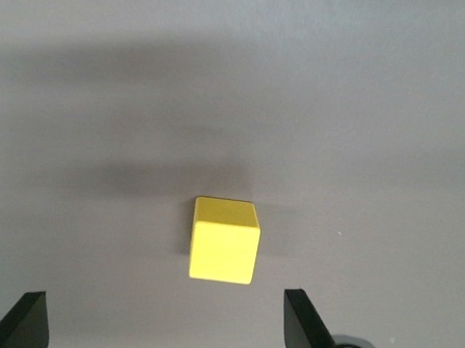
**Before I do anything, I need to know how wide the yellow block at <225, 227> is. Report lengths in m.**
0.046 m, roughly.

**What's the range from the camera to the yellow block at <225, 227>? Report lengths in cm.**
Roughly 28.3 cm from the viewpoint.

